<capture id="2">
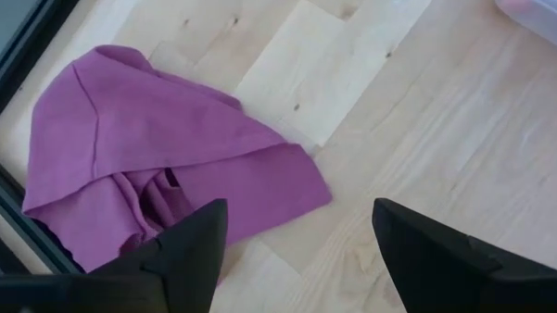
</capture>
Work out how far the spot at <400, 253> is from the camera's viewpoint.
About 3.4 inches.

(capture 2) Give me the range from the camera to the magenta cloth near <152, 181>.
It's about 9.4 inches away.

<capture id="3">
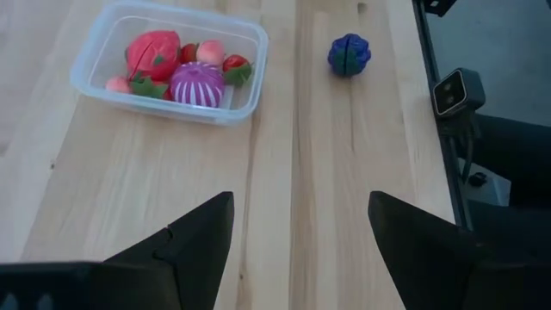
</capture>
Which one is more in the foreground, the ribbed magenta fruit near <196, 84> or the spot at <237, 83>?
The ribbed magenta fruit near <196, 84> is closer.

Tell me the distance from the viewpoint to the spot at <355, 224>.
I'd estimate 11.3 inches.

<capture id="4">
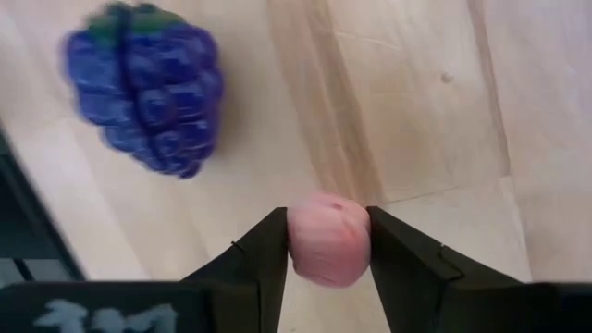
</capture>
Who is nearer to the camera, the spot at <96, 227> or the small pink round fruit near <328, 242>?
Looks like the small pink round fruit near <328, 242>.

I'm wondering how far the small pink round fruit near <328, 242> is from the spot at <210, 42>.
About 3.0 inches, straight-line.

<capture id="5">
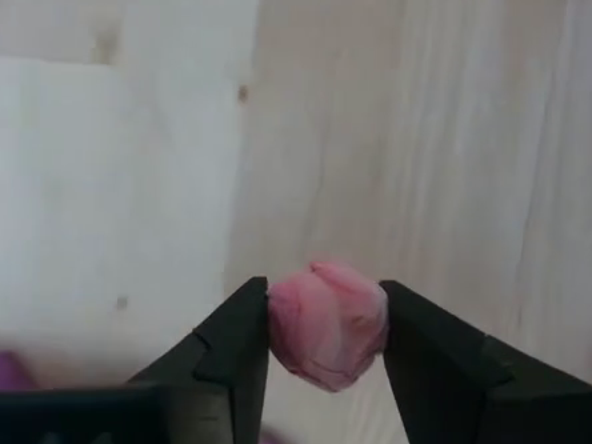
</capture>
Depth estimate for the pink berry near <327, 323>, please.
3.8 inches or so.

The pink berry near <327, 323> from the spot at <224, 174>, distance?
About 2.8 inches.

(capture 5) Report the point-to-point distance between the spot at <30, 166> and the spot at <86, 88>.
Approximately 1.4 inches.

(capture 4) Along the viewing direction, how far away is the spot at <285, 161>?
It's roughly 5.1 inches from the lens.

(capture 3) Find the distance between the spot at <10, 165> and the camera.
Approximately 10.4 inches.

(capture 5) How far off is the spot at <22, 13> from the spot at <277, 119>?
It comes to 3.9 inches.

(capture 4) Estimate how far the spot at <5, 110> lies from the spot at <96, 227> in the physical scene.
Around 3.1 inches.

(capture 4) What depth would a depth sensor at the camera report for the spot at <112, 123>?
Roughly 3.7 inches.

